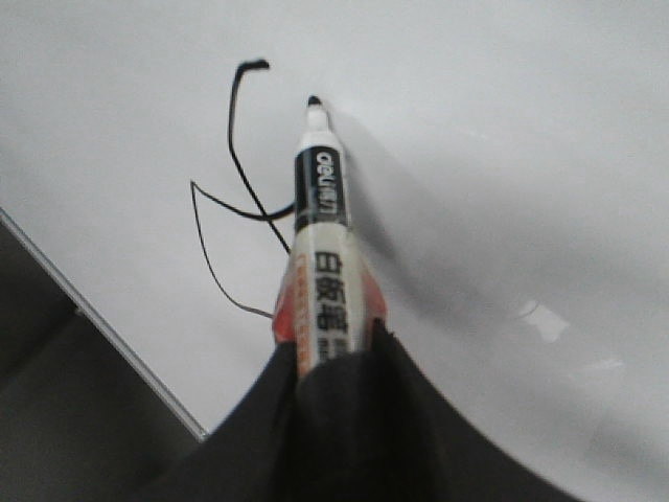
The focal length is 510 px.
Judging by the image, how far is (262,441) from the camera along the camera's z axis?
0.075 m

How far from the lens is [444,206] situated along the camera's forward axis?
15.3cm

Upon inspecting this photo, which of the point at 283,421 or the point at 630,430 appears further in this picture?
the point at 630,430

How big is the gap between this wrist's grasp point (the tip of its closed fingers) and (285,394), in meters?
0.030

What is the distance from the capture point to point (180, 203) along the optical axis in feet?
0.829

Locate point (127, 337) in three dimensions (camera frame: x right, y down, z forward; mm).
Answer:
(-153, 74, 388)

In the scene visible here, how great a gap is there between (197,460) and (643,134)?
10.9 centimetres

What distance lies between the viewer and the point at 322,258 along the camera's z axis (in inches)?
4.65

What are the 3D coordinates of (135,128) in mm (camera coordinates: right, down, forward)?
(-95, -54, 251)

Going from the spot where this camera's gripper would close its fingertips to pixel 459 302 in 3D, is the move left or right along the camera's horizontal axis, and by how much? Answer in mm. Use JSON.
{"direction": "right", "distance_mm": 38}

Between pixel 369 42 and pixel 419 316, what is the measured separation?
0.090 m

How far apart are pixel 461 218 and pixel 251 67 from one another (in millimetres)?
92

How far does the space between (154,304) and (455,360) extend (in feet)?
0.707

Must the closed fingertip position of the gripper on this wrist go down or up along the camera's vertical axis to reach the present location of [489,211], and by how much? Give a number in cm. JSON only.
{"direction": "up", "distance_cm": 4.0}

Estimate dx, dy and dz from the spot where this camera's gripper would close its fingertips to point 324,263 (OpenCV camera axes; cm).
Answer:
(-0.4, -2.6, 0.1)

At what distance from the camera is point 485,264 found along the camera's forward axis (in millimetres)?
152

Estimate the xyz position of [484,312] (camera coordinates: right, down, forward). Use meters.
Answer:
(0.047, 0.023, 0.159)

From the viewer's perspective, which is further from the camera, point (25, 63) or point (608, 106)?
point (25, 63)

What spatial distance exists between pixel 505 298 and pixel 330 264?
0.063 metres

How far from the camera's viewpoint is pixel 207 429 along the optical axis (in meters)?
0.359

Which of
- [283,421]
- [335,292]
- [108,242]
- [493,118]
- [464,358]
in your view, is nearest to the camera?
[283,421]

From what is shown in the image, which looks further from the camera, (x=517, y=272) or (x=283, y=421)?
(x=517, y=272)

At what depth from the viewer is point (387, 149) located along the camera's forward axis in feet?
0.522

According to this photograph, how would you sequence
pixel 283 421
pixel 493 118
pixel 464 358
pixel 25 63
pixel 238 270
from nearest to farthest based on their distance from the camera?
pixel 283 421 < pixel 493 118 < pixel 464 358 < pixel 238 270 < pixel 25 63

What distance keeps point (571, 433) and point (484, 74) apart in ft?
0.351

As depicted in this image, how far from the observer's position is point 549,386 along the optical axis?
0.503 feet

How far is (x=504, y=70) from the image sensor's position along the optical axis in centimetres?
12.7
